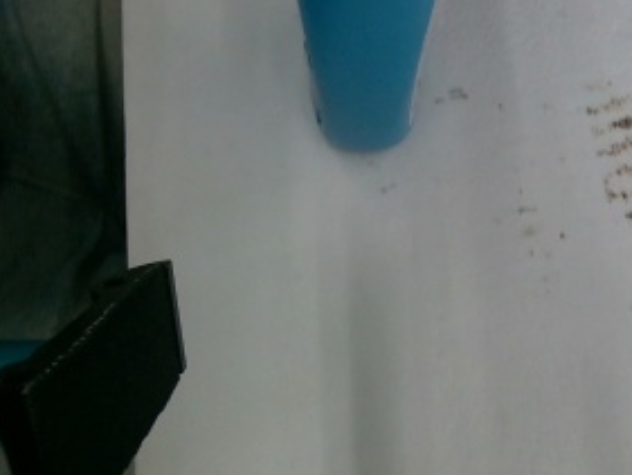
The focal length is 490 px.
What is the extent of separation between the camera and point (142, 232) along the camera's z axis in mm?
233

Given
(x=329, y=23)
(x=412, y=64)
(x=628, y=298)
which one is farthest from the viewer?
(x=628, y=298)

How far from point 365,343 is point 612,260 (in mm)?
117

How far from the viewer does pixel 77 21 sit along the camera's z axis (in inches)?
13.91

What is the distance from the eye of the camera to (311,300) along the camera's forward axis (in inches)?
8.56

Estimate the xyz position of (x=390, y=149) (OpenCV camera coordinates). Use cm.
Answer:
(3.5, -4.1, 23.0)

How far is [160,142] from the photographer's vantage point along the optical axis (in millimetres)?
242

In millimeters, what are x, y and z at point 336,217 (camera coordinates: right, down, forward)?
(10, -9, 225)

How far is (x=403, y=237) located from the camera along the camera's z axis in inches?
8.65

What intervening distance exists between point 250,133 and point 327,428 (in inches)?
5.47

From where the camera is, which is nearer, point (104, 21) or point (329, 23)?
point (329, 23)

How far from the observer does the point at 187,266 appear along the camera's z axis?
22.7 cm

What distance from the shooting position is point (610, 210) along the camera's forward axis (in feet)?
0.698

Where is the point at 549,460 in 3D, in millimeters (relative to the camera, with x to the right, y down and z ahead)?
(96, 92, 191)

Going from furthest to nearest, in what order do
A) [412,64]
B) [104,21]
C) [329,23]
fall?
[104,21] > [412,64] > [329,23]

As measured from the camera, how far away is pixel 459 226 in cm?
21.8

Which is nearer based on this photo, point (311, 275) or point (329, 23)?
point (329, 23)

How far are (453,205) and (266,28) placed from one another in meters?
0.130

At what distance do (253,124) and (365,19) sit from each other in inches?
4.03

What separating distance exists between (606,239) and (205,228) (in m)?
0.182

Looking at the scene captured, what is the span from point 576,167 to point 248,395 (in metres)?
0.181

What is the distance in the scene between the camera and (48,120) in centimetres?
35.1
